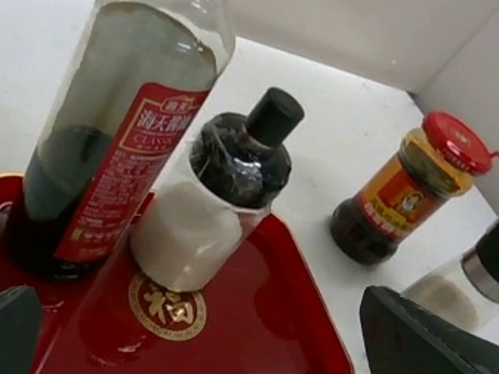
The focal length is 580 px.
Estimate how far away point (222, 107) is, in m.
0.569
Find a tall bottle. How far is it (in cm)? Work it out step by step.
Location: (156, 49)
Endpoints: (81, 40), (208, 91)
Size in the image = √((208 − 81)² + (91 − 40)²) = 137 px
Physical size ≈ 6.0 cm
Distance from the camera = focal length × physical size / size in the image = 580 × 6.0 / 137 = 25.4 cm
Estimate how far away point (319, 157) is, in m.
0.603
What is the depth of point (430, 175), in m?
0.444
